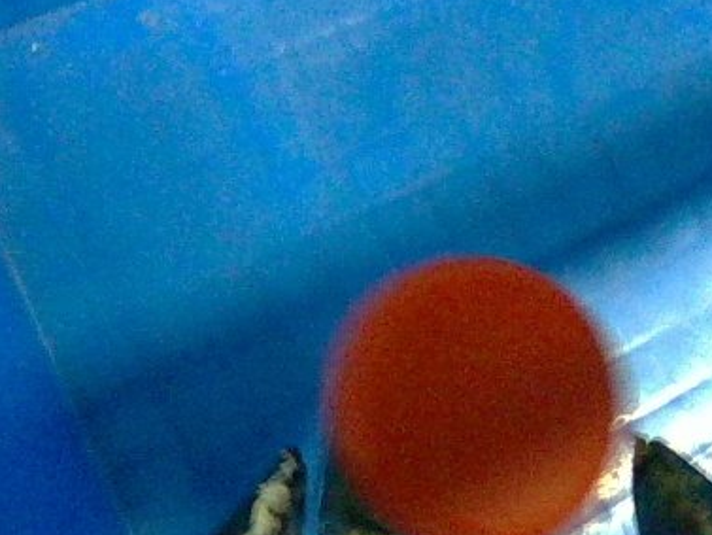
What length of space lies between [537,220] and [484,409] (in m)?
0.171

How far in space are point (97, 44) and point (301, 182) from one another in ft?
0.256

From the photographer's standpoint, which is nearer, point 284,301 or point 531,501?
point 531,501

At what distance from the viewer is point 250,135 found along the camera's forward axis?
24.9 centimetres

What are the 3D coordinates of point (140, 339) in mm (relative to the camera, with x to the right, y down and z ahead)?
(-64, 22, 232)

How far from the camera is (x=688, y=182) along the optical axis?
0.252m

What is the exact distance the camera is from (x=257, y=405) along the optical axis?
0.758 feet

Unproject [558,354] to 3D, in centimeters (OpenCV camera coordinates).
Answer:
(2.4, 1.1, 9.0)

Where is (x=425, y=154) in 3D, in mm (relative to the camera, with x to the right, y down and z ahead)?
(23, -37, 253)

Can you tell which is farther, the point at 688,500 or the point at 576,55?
the point at 576,55

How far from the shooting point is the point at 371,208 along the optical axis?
0.810 ft

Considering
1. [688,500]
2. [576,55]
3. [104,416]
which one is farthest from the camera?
[576,55]

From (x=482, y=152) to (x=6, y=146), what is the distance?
14.9 centimetres

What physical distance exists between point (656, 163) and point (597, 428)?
190 millimetres

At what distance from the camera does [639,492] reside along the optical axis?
98 mm

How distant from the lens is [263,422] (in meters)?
0.231

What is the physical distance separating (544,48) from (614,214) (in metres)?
0.064

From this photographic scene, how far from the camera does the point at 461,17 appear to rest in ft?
0.869

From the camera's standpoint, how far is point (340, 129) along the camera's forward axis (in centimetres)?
25.2

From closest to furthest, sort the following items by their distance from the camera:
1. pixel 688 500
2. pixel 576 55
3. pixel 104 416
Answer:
1. pixel 688 500
2. pixel 104 416
3. pixel 576 55

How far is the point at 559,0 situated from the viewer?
0.884ft

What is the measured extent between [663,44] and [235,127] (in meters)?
0.153

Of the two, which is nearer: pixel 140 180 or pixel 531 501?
pixel 531 501
